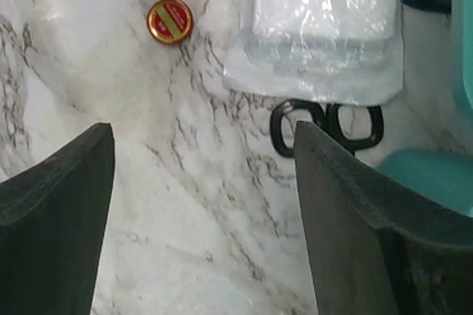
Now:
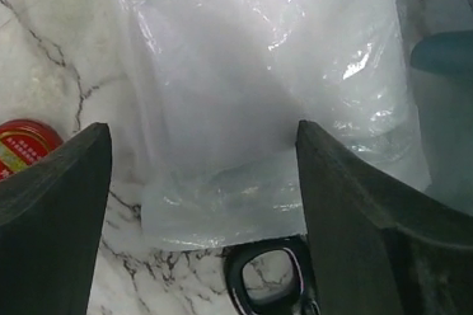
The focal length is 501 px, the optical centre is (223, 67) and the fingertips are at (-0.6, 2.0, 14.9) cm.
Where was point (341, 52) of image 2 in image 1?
out of view
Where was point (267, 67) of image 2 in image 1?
out of view
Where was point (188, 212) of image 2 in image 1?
[252, 72]
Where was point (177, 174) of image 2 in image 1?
[251, 42]
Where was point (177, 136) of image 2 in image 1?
[257, 22]
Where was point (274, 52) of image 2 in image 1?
out of view
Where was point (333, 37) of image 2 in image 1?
out of view
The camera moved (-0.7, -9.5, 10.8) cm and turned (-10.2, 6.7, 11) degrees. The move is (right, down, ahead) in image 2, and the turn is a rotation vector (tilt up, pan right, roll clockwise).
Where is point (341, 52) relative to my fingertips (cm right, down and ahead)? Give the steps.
Match in image 1: out of view, so can't triangulate
Depth by eye ≈ 14.7 cm
Right of the camera = (x - centre x) * depth / focal length = (341 - 223) * 14.7 / 501 = 3.5 cm
Down from the camera = (y - centre y) * depth / focal length = (52 - 67) * 14.7 / 501 = -0.4 cm
Offset = (right, down, depth) - fingertips = (3.5, -0.4, 14.7) - (-0.6, 2.0, 14.9) = (4.1, -2.4, -0.2) cm
If I closed now, would that point be between the fingertips? no
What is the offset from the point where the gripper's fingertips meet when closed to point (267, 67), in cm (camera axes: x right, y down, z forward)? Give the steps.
Match in image 1: out of view, so can't triangulate
Depth by eye ≈ 14.2 cm
Right of the camera = (x - centre x) * depth / focal length = (267 - 223) * 14.2 / 501 = 1.2 cm
Down from the camera = (y - centre y) * depth / focal length = (67 - 67) * 14.2 / 501 = 0.0 cm
Offset = (right, down, depth) - fingertips = (1.2, 0.0, 14.2) - (-0.6, 2.0, 14.9) = (1.8, -2.0, -0.7) cm
If I closed now, would that point be between the fingertips? maybe
